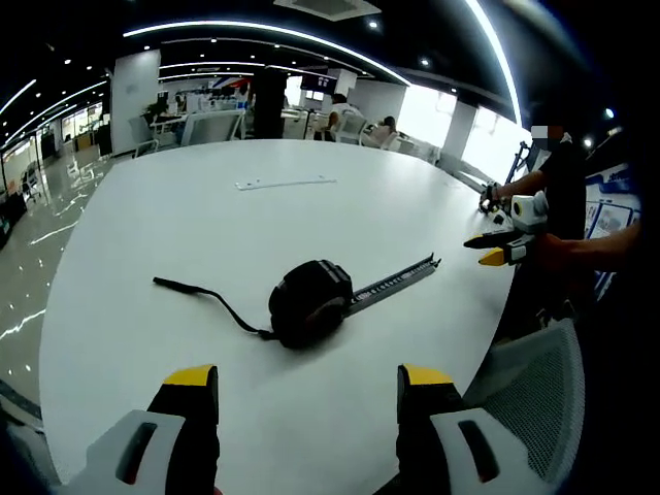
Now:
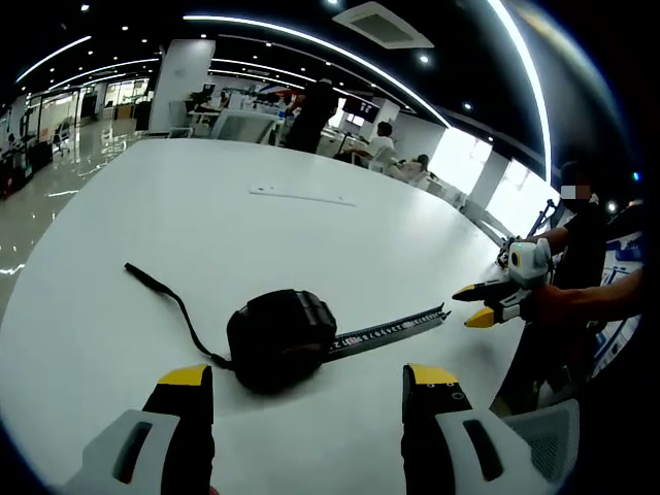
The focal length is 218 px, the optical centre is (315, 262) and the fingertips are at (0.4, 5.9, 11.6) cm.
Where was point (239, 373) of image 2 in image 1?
[282, 340]
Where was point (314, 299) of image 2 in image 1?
[331, 264]
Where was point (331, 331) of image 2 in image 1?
[349, 286]
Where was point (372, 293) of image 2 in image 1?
[371, 254]
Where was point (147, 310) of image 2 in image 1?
[186, 312]
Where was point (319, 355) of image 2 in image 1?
[342, 310]
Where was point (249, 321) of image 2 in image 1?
[287, 293]
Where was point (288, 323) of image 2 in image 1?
[317, 286]
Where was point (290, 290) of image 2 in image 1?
[313, 261]
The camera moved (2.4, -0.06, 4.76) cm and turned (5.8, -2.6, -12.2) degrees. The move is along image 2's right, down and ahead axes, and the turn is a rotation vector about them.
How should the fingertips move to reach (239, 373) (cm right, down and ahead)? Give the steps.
In image 1: (282, 340)
Lens distortion: too large to triangulate
Depth: about 16.5 cm
Right of the camera: about -6.6 cm
Down from the camera: about 9.8 cm
Offset = (right, down, depth) - fingertips = (-6.6, 9.8, 16.5) - (0.4, 5.9, 11.6) = (-7.0, 3.9, 4.9) cm
Between the fingers? no
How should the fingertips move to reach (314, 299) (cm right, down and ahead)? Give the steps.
In image 1: (331, 264)
Lens distortion: small
Corrected for the turn = (331, 264) rotated by (-5.8, 2.6, 12.2) degrees = (338, 291)
Shift in x = 338 - 314 = 24 px
Pixels from centre = 338 - 315 = 23 px
Depth = (focal length * move right - pixels from centre * move ahead) / shift = (218 * 2.4 - 23 * 4.76) / 24 = (523.2 - 109.48) / 24 = 413.72 / 24 = 17.2 cm
Right of the camera = (x - centre x) * depth / focal length = (314 - 315) * 17.2 / 218 = -0.1 cm
Down from the camera = (y - centre y) * depth / focal length = (299 - 262) * 17.2 / 218 = 2.9 cm
Offset = (right, down, depth) - fingertips = (-0.1, 2.9, 17.2) - (0.4, 5.9, 11.6) = (-0.5, -3.0, 5.6) cm
Between the fingers? no
